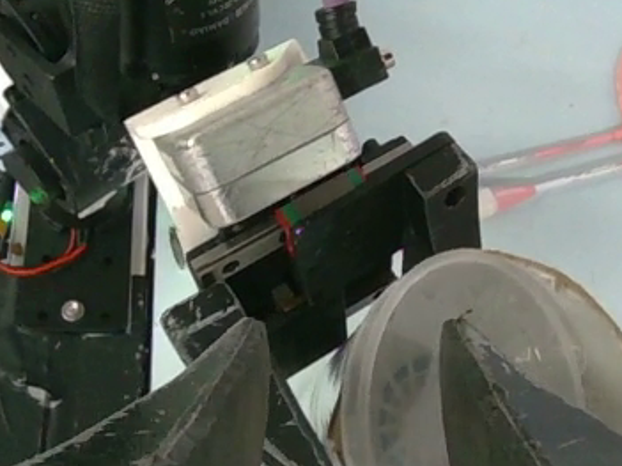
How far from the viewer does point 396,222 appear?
255 millimetres

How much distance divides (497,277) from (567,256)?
1.623 feet

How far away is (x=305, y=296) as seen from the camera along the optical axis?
0.260 m

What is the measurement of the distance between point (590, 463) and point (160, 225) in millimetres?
510

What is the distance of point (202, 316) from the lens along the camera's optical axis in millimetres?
214

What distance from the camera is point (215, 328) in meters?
0.213

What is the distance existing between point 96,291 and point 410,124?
29.0 centimetres

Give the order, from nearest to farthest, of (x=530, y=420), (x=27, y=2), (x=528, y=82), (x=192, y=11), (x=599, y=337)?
(x=530, y=420)
(x=599, y=337)
(x=192, y=11)
(x=27, y=2)
(x=528, y=82)

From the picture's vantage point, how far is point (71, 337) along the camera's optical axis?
0.518 meters

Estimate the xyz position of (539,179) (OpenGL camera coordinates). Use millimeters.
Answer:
(196, 45, -646)

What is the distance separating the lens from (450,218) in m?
0.240

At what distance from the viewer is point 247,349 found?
12.4 cm

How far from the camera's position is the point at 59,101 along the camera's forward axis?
1.022ft

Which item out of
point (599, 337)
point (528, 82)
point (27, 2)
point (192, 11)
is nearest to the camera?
point (599, 337)

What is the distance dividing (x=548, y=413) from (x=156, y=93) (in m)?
0.208

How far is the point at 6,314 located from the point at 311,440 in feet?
1.099

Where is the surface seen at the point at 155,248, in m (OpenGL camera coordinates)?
(-0.112, -0.012, -0.558)

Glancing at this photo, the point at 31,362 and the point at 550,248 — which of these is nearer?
the point at 31,362

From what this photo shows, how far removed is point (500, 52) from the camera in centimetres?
69.7

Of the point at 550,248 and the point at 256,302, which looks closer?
the point at 256,302

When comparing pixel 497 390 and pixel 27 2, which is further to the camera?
pixel 27 2

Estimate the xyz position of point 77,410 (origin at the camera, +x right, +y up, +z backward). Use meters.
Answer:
(-0.152, -0.115, -0.503)

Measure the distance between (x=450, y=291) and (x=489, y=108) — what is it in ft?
1.759
